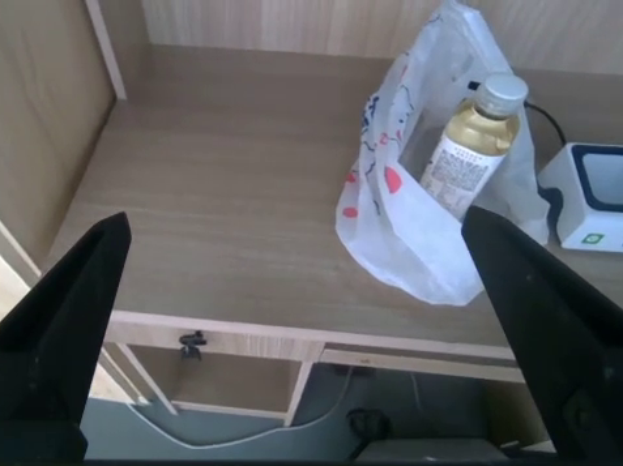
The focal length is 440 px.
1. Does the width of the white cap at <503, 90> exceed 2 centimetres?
yes
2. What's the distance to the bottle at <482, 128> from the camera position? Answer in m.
0.384 metres
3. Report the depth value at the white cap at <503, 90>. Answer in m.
0.363 metres
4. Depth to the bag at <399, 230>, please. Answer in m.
0.418 metres
